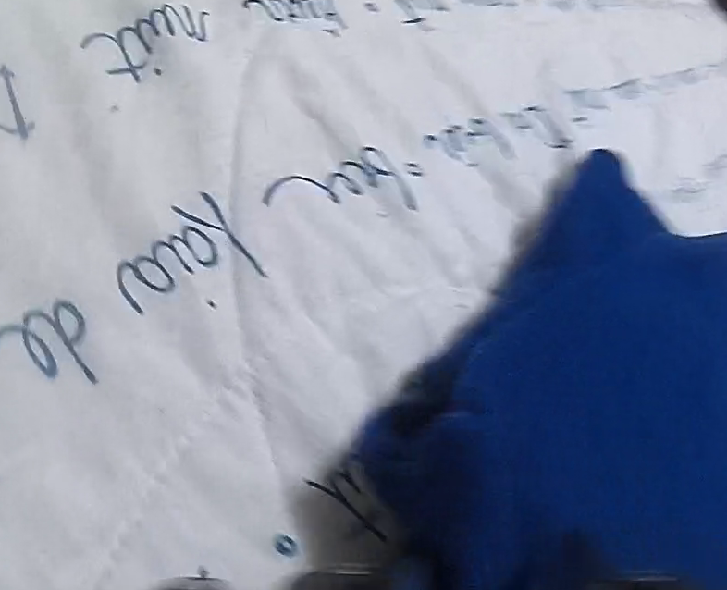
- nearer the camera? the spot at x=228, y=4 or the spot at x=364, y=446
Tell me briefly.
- Should be the spot at x=364, y=446.
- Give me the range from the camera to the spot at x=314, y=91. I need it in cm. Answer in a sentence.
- The depth is 19.5 centimetres.
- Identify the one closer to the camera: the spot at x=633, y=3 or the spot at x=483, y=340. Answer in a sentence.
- That's the spot at x=483, y=340.
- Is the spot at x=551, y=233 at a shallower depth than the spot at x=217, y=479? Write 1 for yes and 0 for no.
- 0
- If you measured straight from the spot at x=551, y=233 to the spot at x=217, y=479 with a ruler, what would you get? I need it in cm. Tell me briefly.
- ~14.1 centimetres
